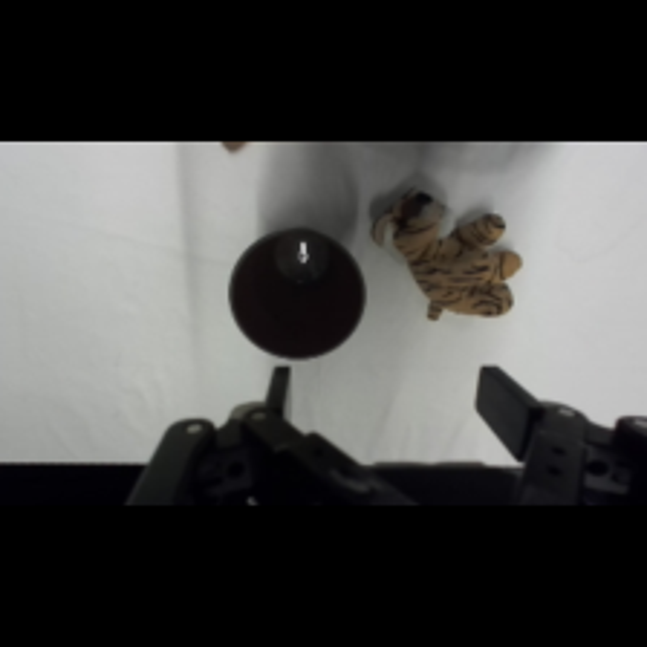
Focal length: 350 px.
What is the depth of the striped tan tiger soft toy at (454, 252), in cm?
30.5
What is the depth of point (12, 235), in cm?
34.5
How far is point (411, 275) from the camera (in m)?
0.367
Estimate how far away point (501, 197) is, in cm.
33.8
